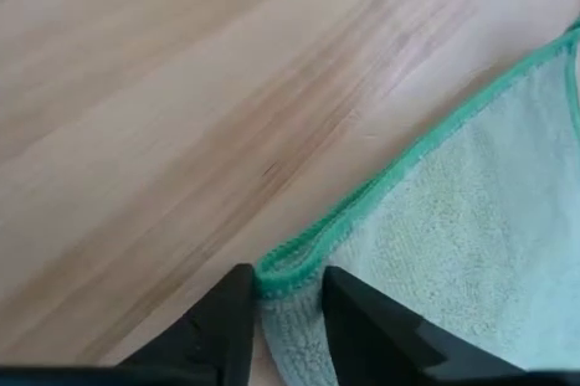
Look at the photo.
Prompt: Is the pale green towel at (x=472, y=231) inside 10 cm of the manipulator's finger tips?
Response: yes

